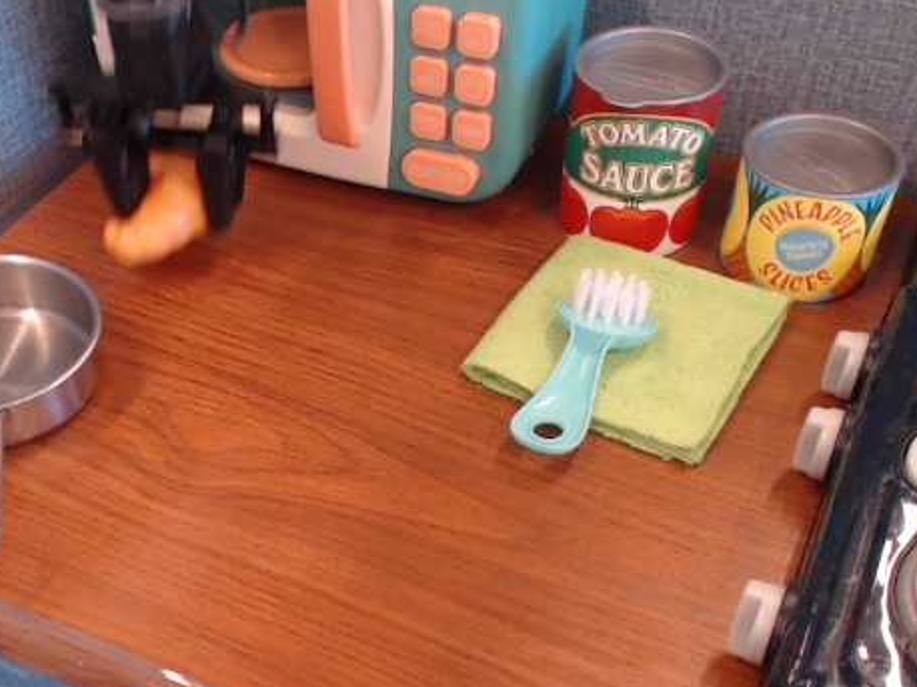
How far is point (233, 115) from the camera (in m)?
0.527
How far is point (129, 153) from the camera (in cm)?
55.1
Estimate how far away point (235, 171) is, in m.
0.535
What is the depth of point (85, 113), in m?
0.544
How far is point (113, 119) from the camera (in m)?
0.538
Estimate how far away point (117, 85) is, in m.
0.525
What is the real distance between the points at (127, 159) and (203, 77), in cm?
5.6
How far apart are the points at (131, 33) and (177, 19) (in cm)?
2.0
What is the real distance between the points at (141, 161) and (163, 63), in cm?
7.3
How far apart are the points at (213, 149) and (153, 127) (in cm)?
3.2
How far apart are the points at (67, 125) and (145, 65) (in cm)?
5.8
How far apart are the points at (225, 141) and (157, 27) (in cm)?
5.5
